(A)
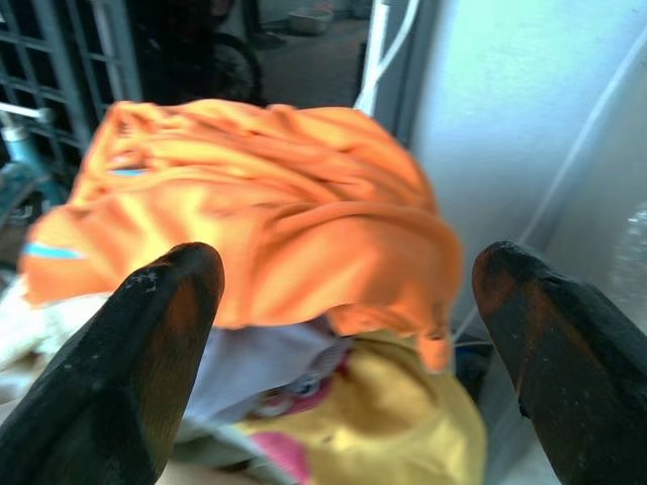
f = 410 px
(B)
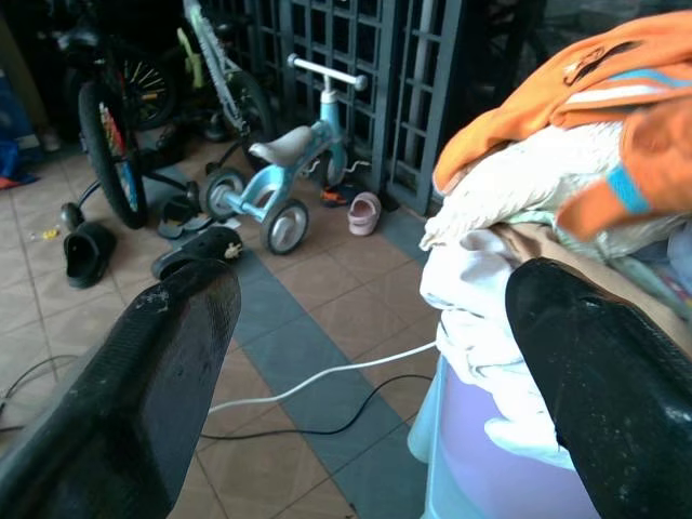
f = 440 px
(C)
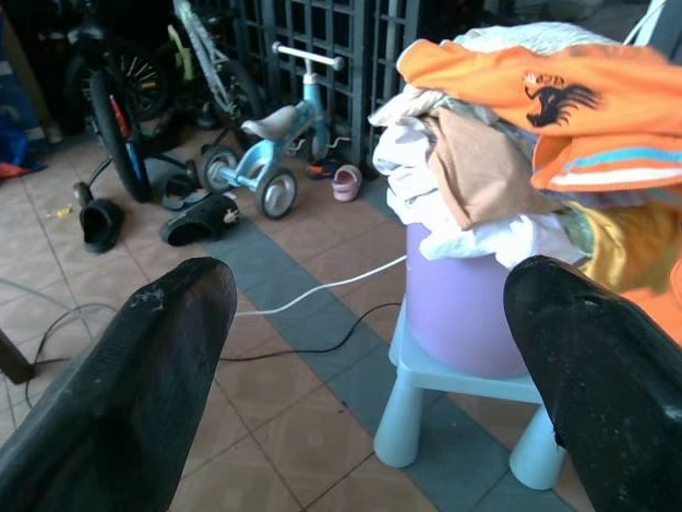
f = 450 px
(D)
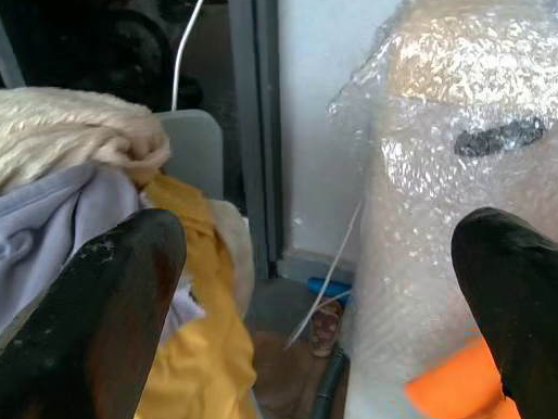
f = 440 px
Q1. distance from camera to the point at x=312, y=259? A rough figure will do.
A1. Depth: 109 cm.

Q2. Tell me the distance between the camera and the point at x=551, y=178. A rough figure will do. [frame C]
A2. That's 34 cm.

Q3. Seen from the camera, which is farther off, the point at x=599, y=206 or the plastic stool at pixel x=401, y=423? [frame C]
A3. I'd go with the plastic stool at pixel x=401, y=423.

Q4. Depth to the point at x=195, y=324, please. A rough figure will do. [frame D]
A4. Its depth is about 31 cm.

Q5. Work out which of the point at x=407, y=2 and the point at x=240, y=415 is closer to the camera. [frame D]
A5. That's the point at x=407, y=2.

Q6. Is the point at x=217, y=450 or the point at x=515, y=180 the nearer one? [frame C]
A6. That would be the point at x=515, y=180.

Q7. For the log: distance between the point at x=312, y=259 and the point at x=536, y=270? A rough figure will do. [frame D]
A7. Best guess: 102 cm.

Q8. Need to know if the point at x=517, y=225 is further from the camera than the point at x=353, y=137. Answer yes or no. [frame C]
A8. no

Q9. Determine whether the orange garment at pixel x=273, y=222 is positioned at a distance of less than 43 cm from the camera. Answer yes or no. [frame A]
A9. yes

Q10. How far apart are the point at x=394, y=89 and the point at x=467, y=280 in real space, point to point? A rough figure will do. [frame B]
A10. Estimated: 112 cm.

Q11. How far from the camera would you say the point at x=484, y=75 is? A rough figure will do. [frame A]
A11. About 73 cm from the camera.

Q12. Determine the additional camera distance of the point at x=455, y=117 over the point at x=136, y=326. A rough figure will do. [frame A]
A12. It's 73 cm deeper.

